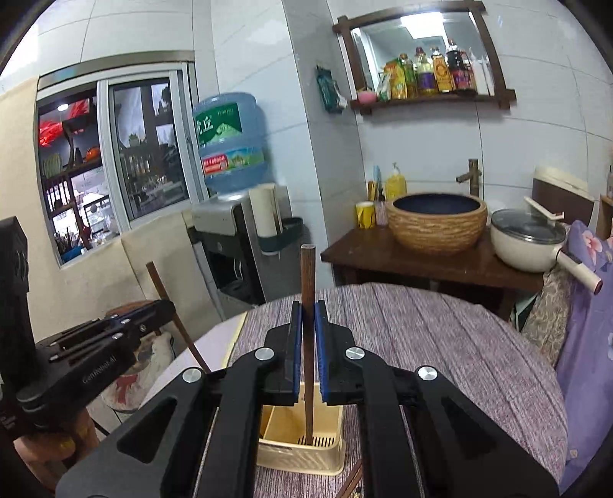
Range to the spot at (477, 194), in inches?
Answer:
29.6
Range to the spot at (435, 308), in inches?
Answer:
18.3
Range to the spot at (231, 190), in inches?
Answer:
33.6
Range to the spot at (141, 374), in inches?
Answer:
19.8
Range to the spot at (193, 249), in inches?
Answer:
38.5
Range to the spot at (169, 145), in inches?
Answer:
35.0
